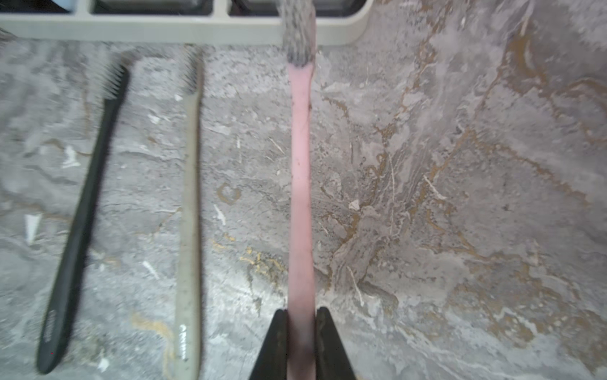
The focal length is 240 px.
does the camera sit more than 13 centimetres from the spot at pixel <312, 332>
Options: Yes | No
No
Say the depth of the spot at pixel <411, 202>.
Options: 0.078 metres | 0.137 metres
0.137 metres
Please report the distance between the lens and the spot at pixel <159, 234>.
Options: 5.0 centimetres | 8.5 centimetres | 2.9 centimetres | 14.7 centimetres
14.7 centimetres
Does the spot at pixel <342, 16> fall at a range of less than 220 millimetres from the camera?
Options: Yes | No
Yes
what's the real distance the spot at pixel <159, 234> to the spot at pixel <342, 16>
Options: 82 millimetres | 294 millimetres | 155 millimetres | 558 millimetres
155 millimetres
